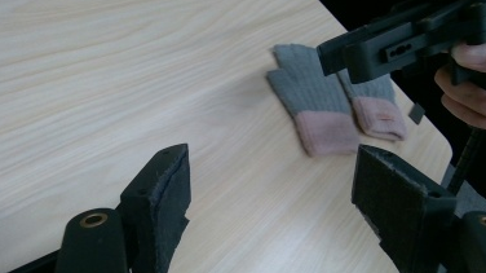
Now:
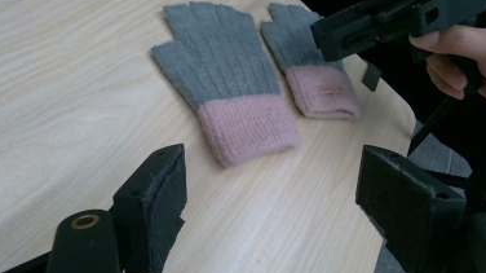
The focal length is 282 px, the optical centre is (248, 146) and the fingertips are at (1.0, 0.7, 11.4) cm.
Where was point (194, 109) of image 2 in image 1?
[293, 115]
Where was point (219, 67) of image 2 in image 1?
[309, 90]
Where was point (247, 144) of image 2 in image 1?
[328, 142]
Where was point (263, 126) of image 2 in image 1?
[338, 132]
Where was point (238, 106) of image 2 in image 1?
[322, 117]
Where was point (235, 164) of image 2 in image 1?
[320, 155]
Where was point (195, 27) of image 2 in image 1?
[294, 61]
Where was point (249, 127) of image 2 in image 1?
[329, 132]
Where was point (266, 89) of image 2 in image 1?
[340, 109]
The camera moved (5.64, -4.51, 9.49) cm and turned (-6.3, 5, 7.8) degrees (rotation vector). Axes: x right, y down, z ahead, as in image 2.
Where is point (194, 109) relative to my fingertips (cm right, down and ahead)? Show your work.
Match in image 1: (293, 115)
Lens distortion: small
With the camera's turn undone = (293, 115) rotated by (6.3, -5, -7.8) degrees = (262, 79)
Parallax in x = 262 − 194 = 68 px
Pixels from centre = 262 − 248 = 14 px
Depth = (focal length × move right − pixels from centre × move ahead) / parallax = (282 × 5.64 − 14 × 9.49) / 68 = (1590.48 − 132.86) / 68 = 1457.62 / 68 = 21.4 cm
Right of the camera = (x − centre x) × depth / focal length = (194 − 248) × 21.4 / 282 = -4.1 cm
Down from the camera = (y − centre y) × depth / focal length = (109 − 146) × 21.4 / 282 = -2.8 cm
Offset = (right, down, depth) − fingertips = (-4.1, -2.8, 21.4) − (1.0, 0.7, 11.4) = (-5.1, -3.5, 10.0) cm
Between the fingers? no
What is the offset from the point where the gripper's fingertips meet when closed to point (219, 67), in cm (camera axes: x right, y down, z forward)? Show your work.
Match in image 1: (309, 90)
Lens distortion: small
With the camera's turn undone = (309, 90) rotated by (6.3, -5, -7.8) degrees = (275, 52)
Parallax in x = 275 − 219 = 56 px
Pixels from centre = 275 − 248 = 27 px
Depth = (focal length × move right − pixels from centre × move ahead) / parallax = (282 × 5.64 − 27 × 9.49) / 56 = (1590.48 − 256.23) / 56 = 1334.25 / 56 = 23.8 cm
Right of the camera = (x − centre x) × depth / focal length = (219 − 248) × 23.8 / 282 = -2.4 cm
Down from the camera = (y − centre y) × depth / focal length = (67 − 146) × 23.8 / 282 = -6.7 cm
Offset = (right, down, depth) − fingertips = (-2.4, -6.7, 23.8) − (1.0, 0.7, 11.4) = (-3.4, -7.4, 12.4) cm
Between the fingers? no
